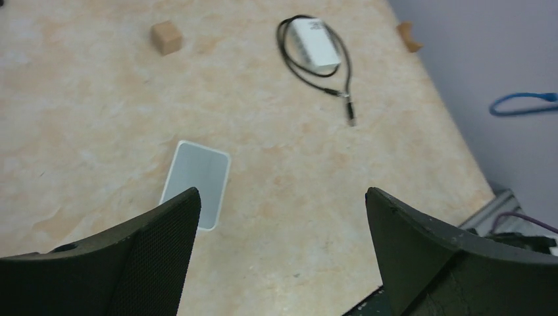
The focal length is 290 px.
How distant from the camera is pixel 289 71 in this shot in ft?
1.665

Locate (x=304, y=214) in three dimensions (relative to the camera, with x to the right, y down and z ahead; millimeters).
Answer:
(32, 84, 422)

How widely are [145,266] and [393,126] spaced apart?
56.8 cm

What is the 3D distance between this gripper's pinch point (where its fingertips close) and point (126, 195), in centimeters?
25.7

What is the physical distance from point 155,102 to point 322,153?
26.5cm

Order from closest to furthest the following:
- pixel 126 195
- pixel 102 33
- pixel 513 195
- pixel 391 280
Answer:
pixel 391 280
pixel 126 195
pixel 102 33
pixel 513 195

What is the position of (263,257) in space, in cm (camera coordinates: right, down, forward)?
(-2.6, 13.1, 37.5)

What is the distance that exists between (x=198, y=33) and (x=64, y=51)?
18.1 centimetres

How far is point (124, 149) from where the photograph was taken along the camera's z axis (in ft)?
1.132

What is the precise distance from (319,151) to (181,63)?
0.253 meters

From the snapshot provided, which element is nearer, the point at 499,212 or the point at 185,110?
the point at 185,110

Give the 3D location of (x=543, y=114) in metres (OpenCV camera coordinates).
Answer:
(0.548, -0.093, 0.593)

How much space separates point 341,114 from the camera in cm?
52.6

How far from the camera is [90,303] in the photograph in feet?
0.210

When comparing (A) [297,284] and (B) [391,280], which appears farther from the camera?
(A) [297,284]

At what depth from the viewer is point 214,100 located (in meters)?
0.422

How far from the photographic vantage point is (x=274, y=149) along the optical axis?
43.8 centimetres

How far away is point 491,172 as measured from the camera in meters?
0.701

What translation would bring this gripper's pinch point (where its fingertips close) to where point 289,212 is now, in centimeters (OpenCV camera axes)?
(0.8, 6.0, 26.3)

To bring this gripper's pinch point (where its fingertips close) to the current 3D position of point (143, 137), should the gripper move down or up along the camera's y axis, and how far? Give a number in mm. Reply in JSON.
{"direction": "up", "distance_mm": 46}

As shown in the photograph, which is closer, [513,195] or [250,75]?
[250,75]

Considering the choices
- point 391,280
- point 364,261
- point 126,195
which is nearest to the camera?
point 391,280

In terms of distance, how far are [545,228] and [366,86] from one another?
53.3 cm

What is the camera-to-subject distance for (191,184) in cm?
34.6

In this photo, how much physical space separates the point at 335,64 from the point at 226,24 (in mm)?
212

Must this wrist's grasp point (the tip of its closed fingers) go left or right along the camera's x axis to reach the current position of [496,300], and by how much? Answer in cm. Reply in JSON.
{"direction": "right", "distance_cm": 4.6}

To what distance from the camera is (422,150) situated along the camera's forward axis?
0.593 metres
